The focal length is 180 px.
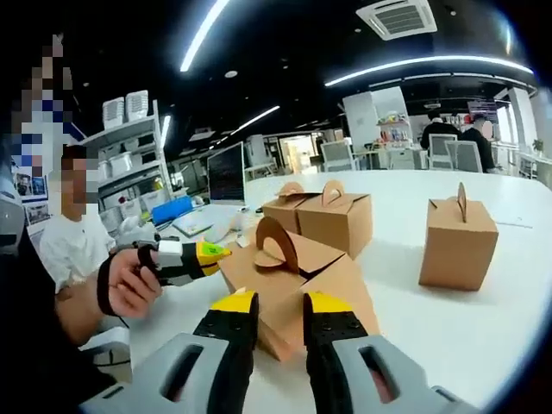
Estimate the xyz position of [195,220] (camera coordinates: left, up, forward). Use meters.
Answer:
(0.345, -0.047, 0.683)

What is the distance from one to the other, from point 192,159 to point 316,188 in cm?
548.6

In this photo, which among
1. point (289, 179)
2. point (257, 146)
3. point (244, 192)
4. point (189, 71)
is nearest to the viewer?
point (244, 192)

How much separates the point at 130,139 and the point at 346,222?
2.797 m

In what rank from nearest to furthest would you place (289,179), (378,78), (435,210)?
(435,210) → (289,179) → (378,78)

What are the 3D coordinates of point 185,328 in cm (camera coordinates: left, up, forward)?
(12.8, -16.1, 18.2)

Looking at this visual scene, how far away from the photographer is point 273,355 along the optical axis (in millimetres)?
132

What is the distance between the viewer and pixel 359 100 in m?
3.937

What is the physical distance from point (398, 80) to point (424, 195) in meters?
5.050

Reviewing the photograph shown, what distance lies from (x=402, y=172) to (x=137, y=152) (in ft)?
12.002

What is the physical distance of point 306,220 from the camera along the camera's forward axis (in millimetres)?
296

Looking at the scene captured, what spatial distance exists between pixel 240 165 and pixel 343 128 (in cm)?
528.0

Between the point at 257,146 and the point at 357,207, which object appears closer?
the point at 357,207

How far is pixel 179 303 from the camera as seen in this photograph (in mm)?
234

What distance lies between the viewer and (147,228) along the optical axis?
0.773 ft

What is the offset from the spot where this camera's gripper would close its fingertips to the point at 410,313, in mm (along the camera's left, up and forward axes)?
(-129, -58, 7)

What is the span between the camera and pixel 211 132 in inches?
187.98

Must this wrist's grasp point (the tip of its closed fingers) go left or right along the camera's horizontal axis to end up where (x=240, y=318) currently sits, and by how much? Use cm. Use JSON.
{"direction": "left", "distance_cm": 3.1}

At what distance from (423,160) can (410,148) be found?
0.536 metres

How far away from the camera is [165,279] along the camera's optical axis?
20.6cm

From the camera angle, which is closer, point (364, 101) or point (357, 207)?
point (357, 207)

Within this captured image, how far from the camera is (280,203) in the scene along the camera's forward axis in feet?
1.167

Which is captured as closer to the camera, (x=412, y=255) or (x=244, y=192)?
(x=412, y=255)

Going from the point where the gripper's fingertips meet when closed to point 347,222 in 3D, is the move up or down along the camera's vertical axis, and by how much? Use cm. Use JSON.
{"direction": "up", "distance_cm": 3.7}

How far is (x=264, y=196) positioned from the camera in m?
0.854

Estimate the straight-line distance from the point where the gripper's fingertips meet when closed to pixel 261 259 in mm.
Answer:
38

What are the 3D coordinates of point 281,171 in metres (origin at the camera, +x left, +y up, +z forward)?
(-0.044, 1.129, 5.399)
